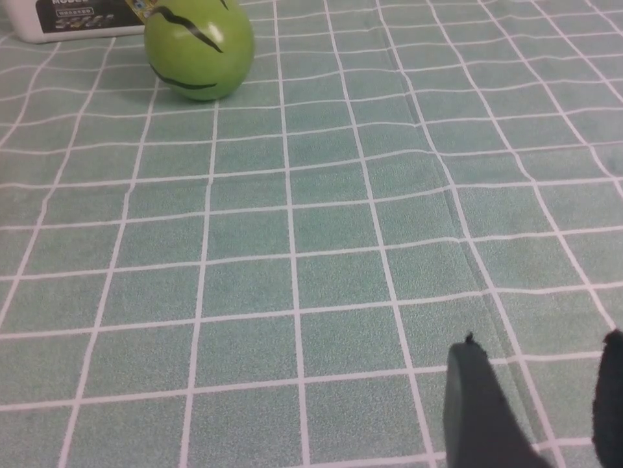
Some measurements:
Query: Which is closer: the point at (x=201, y=348), the point at (x=395, y=39)?
Result: The point at (x=201, y=348)
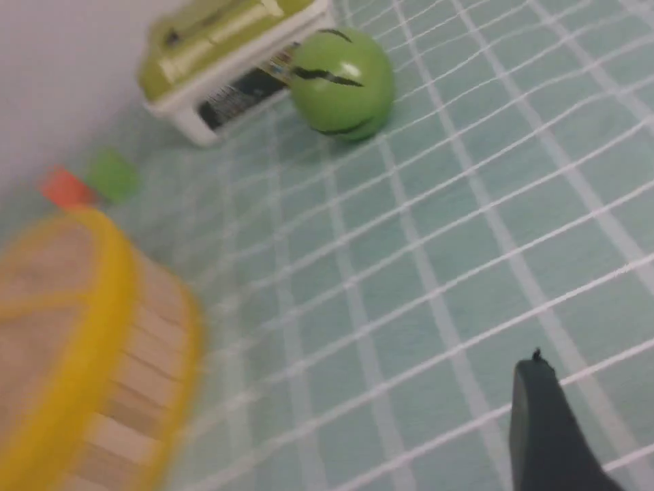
Query: Which is closer: the point at (x=265, y=53), the point at (x=65, y=366)?
Result: The point at (x=65, y=366)
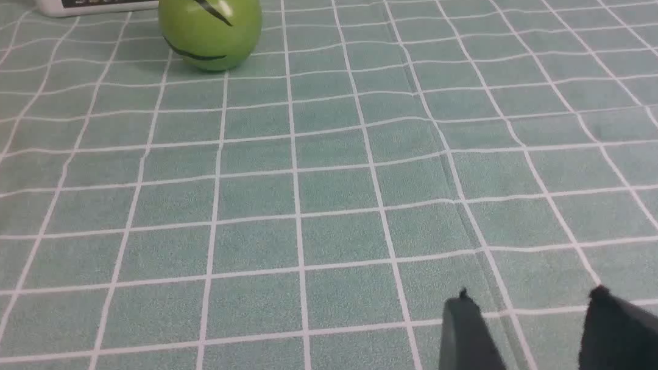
Query: Which is closer: the point at (x=273, y=352), the point at (x=270, y=249)?
Result: The point at (x=273, y=352)
